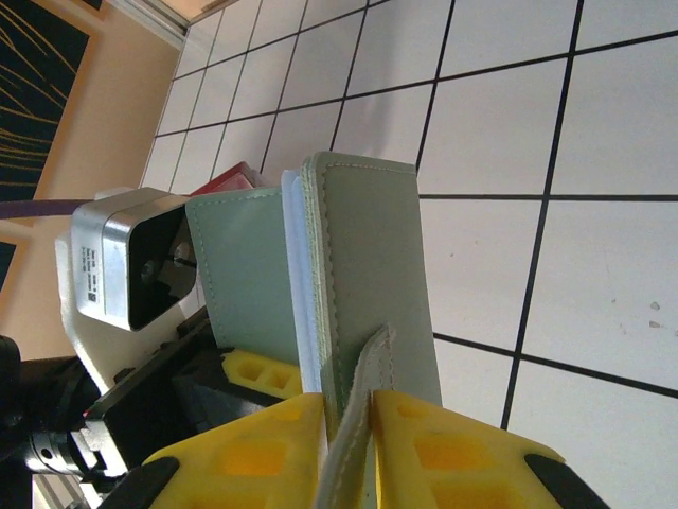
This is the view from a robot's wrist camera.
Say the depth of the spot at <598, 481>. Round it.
Approximately 21 cm.
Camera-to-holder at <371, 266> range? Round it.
Estimated at 11 cm.
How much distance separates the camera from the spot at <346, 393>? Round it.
I'd say 10 cm.
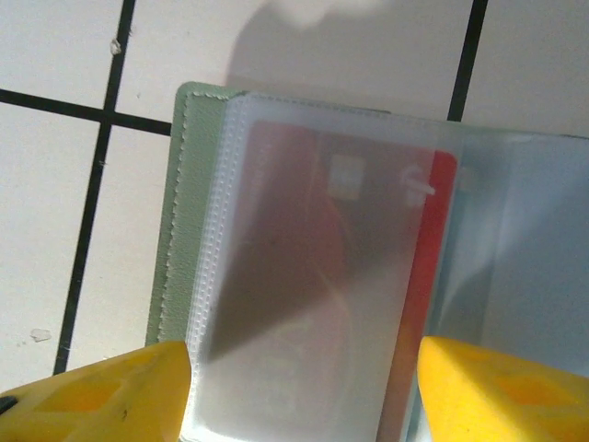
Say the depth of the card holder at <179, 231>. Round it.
Approximately 10 cm.
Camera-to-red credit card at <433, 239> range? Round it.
Estimated at 9 cm.
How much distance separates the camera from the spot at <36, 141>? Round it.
I'd say 11 cm.
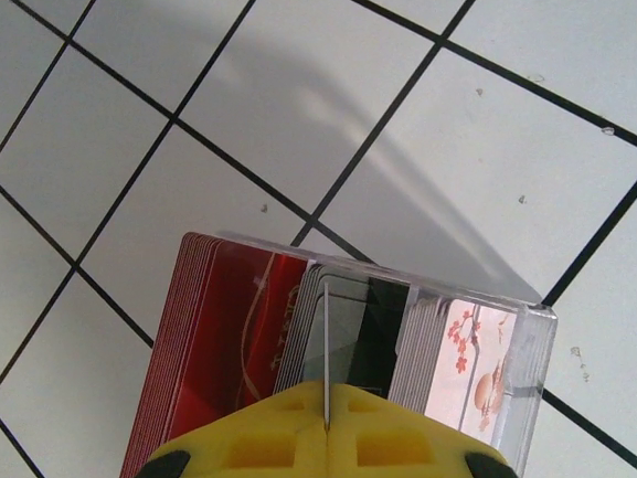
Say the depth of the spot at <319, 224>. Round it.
Approximately 20 cm.
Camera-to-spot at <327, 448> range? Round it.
Estimated at 7 cm.
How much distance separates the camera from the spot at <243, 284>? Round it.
I'd say 13 cm.
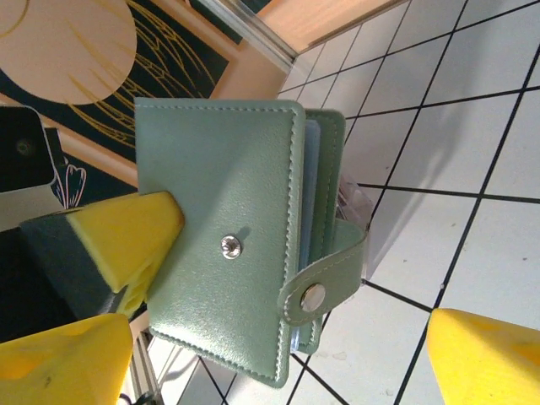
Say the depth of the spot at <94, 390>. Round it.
Approximately 8 cm.
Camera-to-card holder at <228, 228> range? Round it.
Estimated at 12 cm.
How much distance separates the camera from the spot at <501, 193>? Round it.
I'd say 25 cm.
